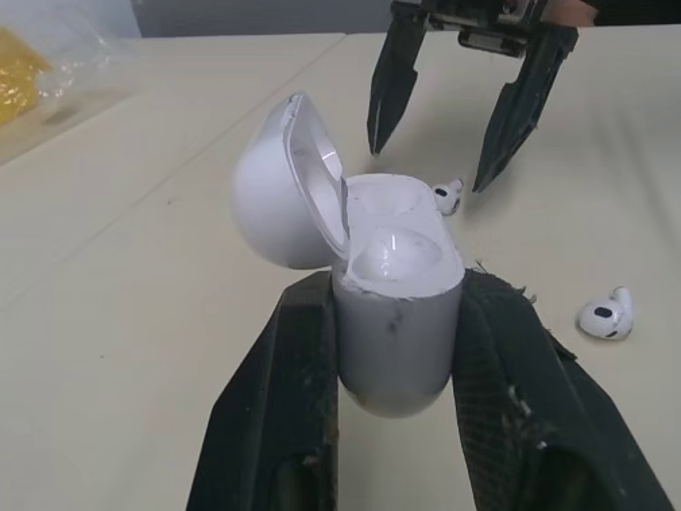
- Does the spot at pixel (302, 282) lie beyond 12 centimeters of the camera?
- No.
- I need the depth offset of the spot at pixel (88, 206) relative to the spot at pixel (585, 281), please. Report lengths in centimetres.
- 11 centimeters.
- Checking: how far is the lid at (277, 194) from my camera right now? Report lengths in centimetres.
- 8 centimeters.
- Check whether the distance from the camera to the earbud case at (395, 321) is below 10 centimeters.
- Yes.
